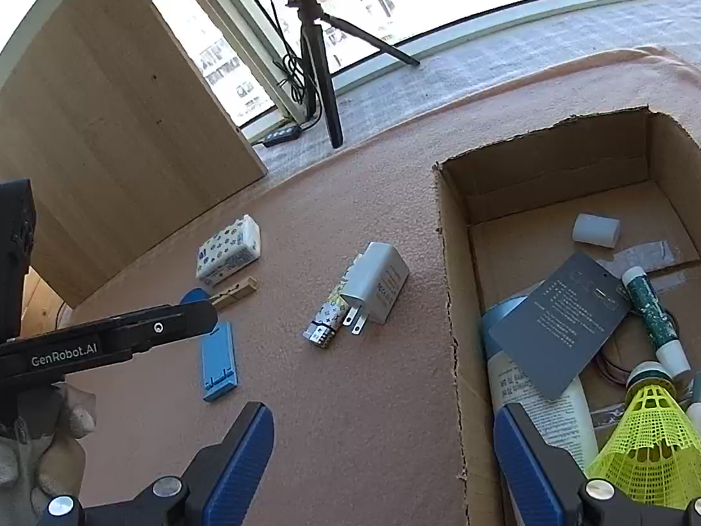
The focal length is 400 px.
If the blue cap at pixel 509,304 should be pushed away from the white charger at pixel 378,275, do the fingers go on its right or left side in the camera image?
left
Someone told to hand over the left one of the white charger at pixel 378,275 and the blue cap at pixel 509,304, as seen in this photo, gives the white charger at pixel 378,275. Was that wrong?
no
